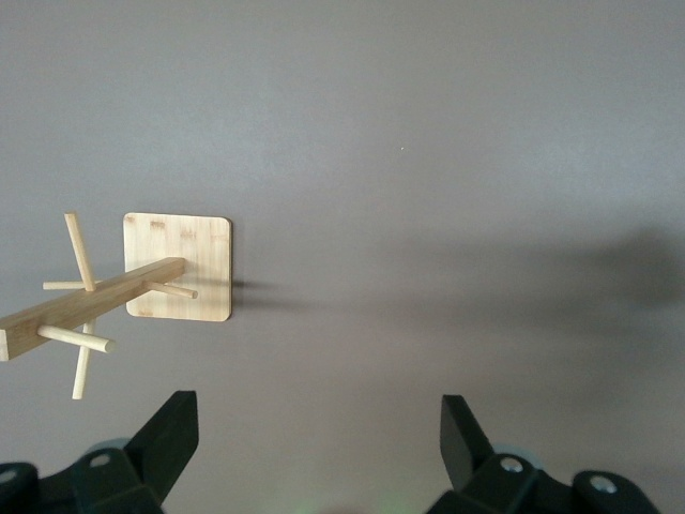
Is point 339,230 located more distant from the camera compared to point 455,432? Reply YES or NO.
YES

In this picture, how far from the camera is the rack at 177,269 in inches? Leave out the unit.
23.2

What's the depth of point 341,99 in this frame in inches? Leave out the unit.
23.1

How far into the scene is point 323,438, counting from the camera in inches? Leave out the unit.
26.6

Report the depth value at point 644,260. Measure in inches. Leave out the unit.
24.3

